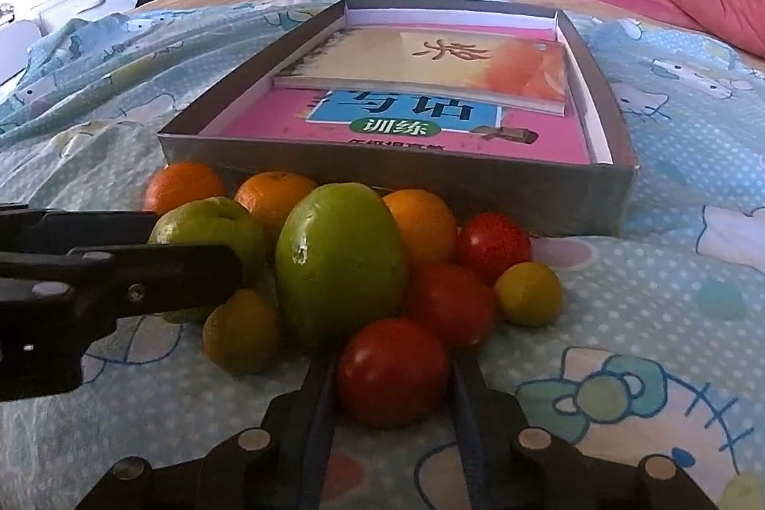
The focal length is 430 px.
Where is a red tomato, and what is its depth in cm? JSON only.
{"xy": [394, 369], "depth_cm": 10.2}
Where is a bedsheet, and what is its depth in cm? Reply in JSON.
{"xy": [717, 316], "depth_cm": 12.2}
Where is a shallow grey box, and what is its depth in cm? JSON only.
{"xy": [548, 197], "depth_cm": 15.6}
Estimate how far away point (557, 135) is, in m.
0.219
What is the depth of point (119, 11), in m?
1.235
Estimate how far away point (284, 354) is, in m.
0.127
